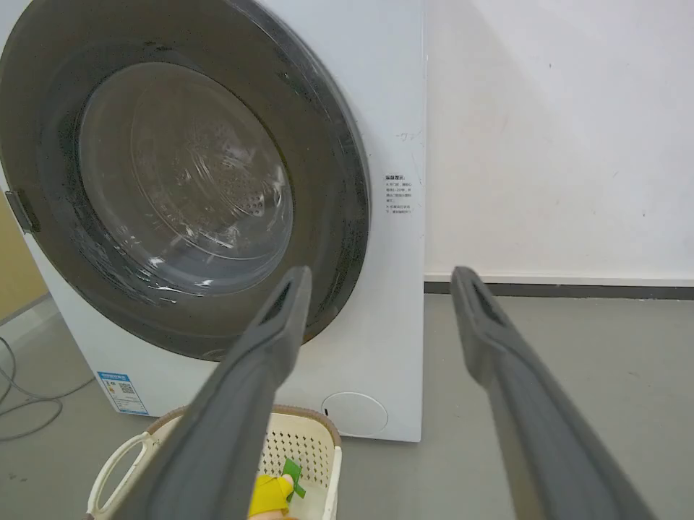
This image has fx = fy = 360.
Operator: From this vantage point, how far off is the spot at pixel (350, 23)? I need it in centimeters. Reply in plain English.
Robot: Seen from the camera, the spot at pixel (350, 23) lies at a depth of 34.2cm.
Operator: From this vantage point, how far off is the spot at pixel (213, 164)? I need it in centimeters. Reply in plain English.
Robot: Seen from the camera, the spot at pixel (213, 164) lies at a depth of 49.2cm.
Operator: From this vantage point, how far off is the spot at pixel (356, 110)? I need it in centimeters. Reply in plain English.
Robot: Seen from the camera, the spot at pixel (356, 110) lies at a depth of 37.8cm.
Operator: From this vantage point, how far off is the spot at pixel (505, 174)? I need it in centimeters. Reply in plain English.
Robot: Seen from the camera, the spot at pixel (505, 174) lies at a depth of 84.2cm.
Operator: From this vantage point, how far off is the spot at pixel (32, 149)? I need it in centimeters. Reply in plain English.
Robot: Seen from the camera, the spot at pixel (32, 149) lies at a depth of 46.2cm.
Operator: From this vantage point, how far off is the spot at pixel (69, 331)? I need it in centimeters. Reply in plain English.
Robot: Seen from the camera, the spot at pixel (69, 331) lies at a depth of 108.4cm.
